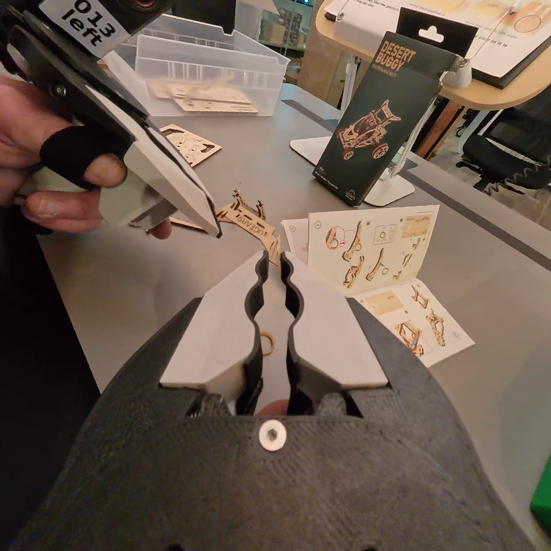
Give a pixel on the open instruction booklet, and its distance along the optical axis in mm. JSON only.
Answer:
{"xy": [372, 253], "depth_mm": 230}

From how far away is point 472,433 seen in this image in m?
0.181

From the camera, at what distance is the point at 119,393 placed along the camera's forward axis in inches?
2.39

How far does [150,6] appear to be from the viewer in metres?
0.151

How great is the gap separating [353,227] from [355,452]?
18.7cm

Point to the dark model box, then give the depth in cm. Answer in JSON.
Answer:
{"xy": [384, 119], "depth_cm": 29.4}

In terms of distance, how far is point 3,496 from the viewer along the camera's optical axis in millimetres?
120

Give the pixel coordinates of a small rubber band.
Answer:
[267, 343]

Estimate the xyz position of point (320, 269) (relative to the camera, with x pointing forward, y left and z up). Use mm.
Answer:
(208, -40, 5)

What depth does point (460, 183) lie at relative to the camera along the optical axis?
0.535 m

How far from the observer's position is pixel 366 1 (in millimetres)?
334

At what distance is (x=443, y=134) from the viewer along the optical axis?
6.730 ft

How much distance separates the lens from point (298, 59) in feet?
15.155

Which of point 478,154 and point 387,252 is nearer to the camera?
point 387,252

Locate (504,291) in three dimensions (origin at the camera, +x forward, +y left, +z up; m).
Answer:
(0.308, -0.305, -0.022)

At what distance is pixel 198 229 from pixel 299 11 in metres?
6.357

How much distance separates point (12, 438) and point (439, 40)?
1.625 ft

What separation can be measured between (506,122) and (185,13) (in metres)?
2.105

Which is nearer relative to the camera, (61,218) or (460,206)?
(61,218)

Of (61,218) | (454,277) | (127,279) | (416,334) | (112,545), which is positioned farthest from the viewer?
(454,277)
